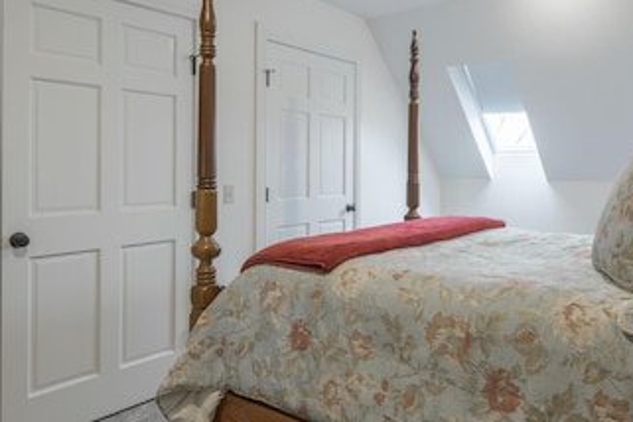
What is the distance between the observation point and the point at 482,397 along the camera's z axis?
4.40 ft

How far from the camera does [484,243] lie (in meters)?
2.23

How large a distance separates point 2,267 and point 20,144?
520 mm

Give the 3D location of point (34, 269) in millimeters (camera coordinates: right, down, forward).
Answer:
(-1229, 242, 2438)

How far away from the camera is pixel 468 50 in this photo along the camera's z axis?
3.86 m

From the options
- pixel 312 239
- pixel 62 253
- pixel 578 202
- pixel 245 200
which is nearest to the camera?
pixel 312 239

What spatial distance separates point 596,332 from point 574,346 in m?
0.06

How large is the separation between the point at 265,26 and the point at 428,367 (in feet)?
8.19

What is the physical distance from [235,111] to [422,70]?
180 centimetres

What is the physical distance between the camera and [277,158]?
11.2 feet

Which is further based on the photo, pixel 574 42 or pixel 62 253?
pixel 574 42

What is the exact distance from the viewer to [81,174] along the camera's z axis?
2547 mm

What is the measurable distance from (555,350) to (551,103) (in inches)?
120

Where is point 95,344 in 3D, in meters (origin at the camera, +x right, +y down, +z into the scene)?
(-1.05, 0.62, 2.67)

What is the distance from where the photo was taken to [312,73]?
361 centimetres

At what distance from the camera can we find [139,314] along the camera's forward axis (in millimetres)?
2823

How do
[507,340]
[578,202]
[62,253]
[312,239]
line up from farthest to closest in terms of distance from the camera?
[578,202], [62,253], [312,239], [507,340]

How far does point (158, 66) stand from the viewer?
9.09ft

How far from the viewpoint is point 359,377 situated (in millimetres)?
1572

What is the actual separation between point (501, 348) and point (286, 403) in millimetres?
742

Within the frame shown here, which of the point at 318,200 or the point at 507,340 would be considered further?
the point at 318,200

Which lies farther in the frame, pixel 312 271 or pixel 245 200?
pixel 245 200

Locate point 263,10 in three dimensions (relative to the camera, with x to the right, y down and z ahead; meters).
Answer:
(-0.33, -1.27, 3.27)
